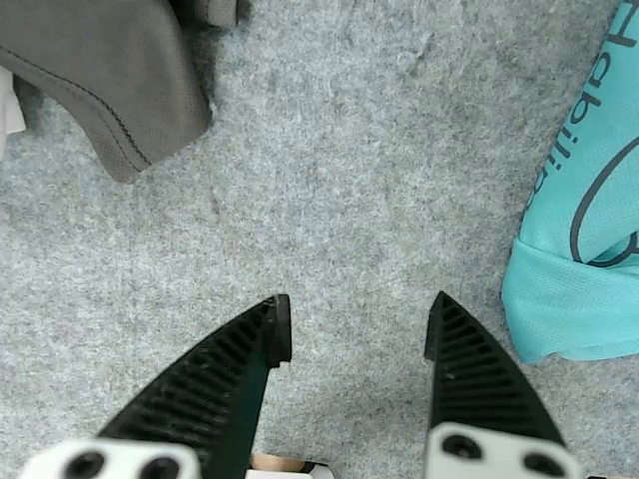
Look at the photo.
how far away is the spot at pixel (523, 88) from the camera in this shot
roughly 20 centimeters
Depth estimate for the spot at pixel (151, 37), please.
roughly 17 centimeters
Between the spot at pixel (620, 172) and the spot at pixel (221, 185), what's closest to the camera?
the spot at pixel (620, 172)
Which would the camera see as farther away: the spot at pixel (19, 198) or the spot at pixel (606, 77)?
the spot at pixel (19, 198)
